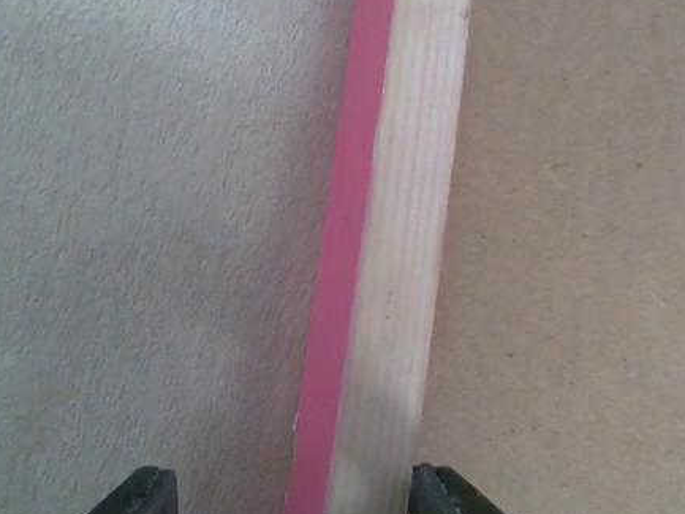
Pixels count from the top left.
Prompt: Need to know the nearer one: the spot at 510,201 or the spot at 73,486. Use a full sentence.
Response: From the camera's viewpoint, the closer of the spot at 510,201 and the spot at 73,486 is the spot at 73,486.

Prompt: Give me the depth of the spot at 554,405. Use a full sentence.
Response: The camera is separated from the spot at 554,405 by 4.9 in.

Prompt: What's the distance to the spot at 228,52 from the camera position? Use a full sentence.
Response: In this image, the depth of the spot at 228,52 is roughly 4.4 in.

